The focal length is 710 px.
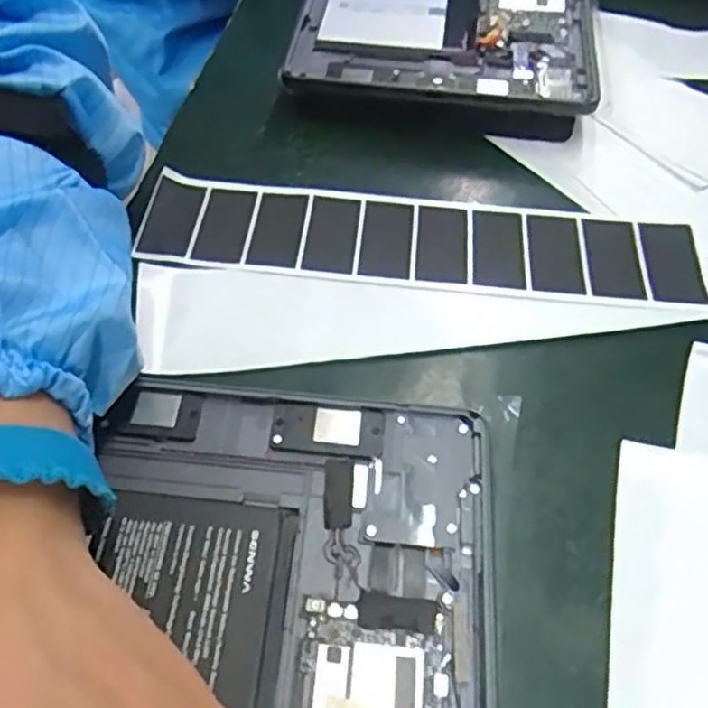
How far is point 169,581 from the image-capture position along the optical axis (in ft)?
0.757

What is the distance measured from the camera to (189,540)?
0.238 metres

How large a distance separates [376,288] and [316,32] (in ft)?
0.559

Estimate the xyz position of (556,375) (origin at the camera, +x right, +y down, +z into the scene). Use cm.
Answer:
(8.5, 0.8, 30.5)

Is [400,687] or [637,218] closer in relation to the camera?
[400,687]

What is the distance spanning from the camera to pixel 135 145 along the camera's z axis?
306mm

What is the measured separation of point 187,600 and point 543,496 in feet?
0.450

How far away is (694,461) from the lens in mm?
275

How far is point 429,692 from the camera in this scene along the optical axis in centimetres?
21.8

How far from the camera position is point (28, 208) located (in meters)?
0.223

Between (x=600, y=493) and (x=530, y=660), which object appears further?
(x=600, y=493)

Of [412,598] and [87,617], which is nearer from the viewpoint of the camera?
[87,617]

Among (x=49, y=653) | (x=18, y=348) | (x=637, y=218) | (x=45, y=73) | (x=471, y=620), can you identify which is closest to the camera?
(x=49, y=653)

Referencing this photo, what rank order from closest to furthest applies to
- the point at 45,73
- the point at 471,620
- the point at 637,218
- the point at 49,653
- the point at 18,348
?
the point at 49,653, the point at 18,348, the point at 471,620, the point at 45,73, the point at 637,218

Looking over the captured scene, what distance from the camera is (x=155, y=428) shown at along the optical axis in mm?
259

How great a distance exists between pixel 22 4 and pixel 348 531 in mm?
236

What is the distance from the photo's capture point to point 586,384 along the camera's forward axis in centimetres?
30.1

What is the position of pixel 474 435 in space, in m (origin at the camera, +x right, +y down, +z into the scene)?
(0.043, 0.029, 0.259)

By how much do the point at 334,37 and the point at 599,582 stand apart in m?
0.316

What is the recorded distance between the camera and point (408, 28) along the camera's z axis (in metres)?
0.412

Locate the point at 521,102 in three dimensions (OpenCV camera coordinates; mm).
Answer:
(87, -132, 370)

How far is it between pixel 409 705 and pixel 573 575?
0.083m

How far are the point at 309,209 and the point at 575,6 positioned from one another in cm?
21.1
